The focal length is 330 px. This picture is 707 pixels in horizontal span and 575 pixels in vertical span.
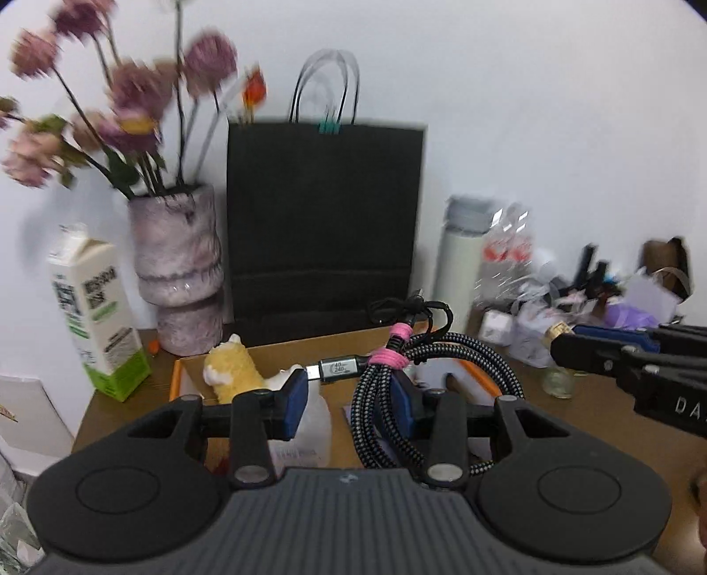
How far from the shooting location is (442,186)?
0.537m

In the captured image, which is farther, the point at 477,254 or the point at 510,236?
the point at 510,236

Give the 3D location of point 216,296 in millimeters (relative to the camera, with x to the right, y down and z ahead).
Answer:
(-191, 1, 448)

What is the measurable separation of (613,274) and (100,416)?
1.216 meters

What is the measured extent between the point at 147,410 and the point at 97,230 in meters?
0.319

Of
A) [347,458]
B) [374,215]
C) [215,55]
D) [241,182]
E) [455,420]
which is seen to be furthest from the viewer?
[374,215]

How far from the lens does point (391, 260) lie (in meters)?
0.449

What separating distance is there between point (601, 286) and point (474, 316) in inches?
16.14

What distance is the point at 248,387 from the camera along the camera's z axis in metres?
0.319

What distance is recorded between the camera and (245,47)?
14.26 inches

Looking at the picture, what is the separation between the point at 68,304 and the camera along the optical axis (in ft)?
0.930

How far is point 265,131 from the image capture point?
35.4cm

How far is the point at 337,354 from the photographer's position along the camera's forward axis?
40.5 cm

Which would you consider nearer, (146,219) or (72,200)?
(146,219)

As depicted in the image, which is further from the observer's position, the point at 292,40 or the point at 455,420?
the point at 292,40

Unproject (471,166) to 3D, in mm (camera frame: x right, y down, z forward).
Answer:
(217, -230, 528)

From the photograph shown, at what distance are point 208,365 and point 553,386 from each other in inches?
17.95

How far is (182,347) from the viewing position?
440mm

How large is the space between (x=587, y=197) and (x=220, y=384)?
83.4cm

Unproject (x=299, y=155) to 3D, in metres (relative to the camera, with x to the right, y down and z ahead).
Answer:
(-0.061, -0.171, 0.375)

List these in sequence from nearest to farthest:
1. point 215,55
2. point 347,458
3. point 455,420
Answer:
point 455,420
point 215,55
point 347,458

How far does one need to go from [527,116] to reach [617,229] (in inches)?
18.89

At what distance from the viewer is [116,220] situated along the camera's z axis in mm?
434
